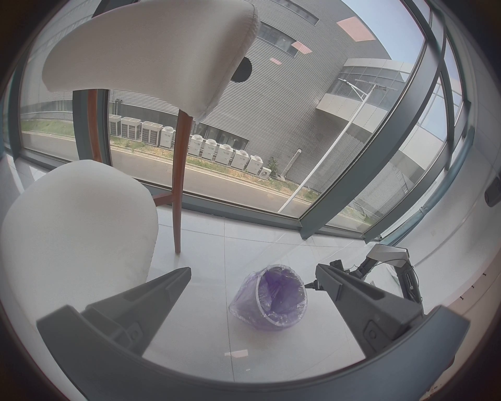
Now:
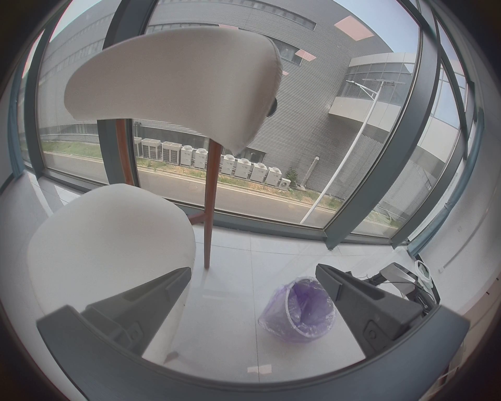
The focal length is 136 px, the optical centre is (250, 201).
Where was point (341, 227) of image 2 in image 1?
[315, 218]
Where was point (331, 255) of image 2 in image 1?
[305, 245]
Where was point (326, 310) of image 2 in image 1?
[297, 299]
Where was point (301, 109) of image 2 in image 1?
[289, 99]
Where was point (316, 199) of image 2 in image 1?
[295, 190]
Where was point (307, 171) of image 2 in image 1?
[288, 163]
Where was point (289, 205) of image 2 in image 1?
[268, 194]
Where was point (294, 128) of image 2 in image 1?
[279, 117]
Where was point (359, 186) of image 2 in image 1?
[338, 182]
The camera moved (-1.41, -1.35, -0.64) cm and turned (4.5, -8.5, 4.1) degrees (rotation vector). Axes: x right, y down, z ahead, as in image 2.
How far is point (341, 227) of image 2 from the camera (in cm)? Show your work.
Match in image 1: (315, 218)
Lens distortion: too large to triangulate
Estimated depth ≈ 85.6 cm
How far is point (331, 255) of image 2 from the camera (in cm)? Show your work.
Match in image 1: (305, 245)
Lens distortion: too large to triangulate
Estimated depth ≈ 88.5 cm
